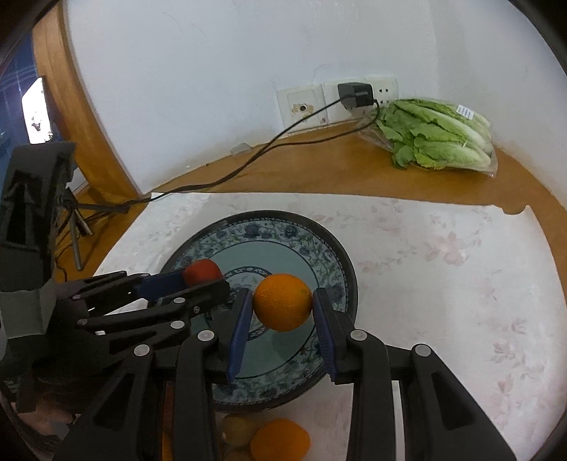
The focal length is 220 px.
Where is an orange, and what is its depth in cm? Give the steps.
Pixel: (282, 296)
Endpoints: (282, 273), (282, 331)
Apparent size = 331 − 273 = 58 px
True size ≈ 3.2 cm
Distance = focal length × true size ÷ apparent size = 220 × 3.2 ÷ 58 = 12.1 cm
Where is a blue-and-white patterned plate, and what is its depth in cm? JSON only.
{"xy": [252, 245], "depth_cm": 20.3}
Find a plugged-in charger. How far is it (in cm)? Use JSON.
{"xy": [355, 95], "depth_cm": 28.6}
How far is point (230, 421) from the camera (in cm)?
9.4
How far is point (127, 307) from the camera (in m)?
0.187
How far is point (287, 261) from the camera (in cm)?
18.3
